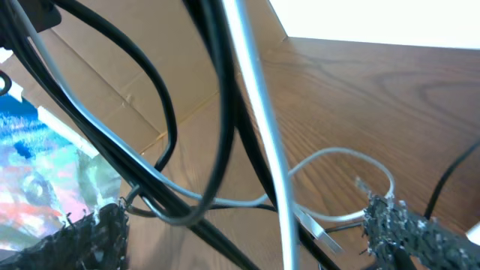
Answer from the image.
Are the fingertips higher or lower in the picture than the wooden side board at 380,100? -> lower
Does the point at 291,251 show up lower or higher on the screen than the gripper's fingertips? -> lower
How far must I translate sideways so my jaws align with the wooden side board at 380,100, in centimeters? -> right by 24.4
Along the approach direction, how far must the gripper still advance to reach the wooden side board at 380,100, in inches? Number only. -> 13.1
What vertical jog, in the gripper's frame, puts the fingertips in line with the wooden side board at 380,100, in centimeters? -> down by 4.9
